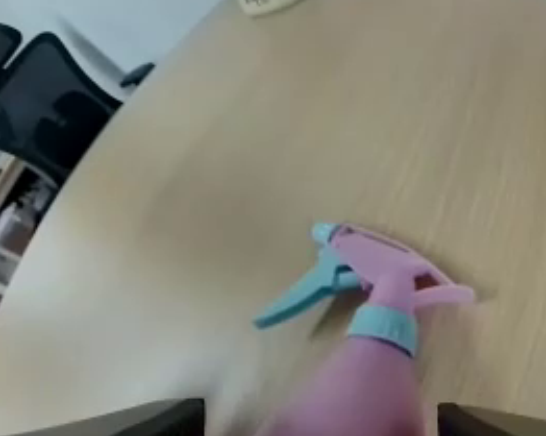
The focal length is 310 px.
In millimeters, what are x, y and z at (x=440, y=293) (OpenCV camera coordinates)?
(85, 38, 143)

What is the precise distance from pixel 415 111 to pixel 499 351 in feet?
0.610

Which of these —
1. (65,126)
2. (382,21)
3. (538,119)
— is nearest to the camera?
(538,119)

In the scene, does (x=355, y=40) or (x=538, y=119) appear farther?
(x=355, y=40)

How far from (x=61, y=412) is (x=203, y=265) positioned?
0.226m

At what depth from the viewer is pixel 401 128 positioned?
22.7cm

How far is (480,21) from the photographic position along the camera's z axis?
0.251 meters

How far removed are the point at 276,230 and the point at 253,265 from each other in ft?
0.104

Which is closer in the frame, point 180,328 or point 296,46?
point 180,328

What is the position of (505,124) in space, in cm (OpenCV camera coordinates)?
(16.0, -7.0, 18.2)

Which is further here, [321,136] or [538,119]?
[321,136]

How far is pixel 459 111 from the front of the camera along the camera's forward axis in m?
0.207

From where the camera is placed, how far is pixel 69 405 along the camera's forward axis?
0.862ft

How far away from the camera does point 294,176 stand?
0.256 metres

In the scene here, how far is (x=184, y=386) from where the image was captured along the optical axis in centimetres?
20.5

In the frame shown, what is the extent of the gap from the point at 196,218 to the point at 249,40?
0.342 metres

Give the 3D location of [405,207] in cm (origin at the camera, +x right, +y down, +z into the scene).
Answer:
(8.4, -0.8, 19.0)

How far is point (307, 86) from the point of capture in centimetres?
32.1

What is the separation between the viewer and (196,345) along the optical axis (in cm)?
21.8

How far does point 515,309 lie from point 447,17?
31.3cm

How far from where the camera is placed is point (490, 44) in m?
0.228

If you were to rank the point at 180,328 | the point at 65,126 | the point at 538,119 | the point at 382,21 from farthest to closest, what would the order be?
the point at 65,126
the point at 382,21
the point at 180,328
the point at 538,119

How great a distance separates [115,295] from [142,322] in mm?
63
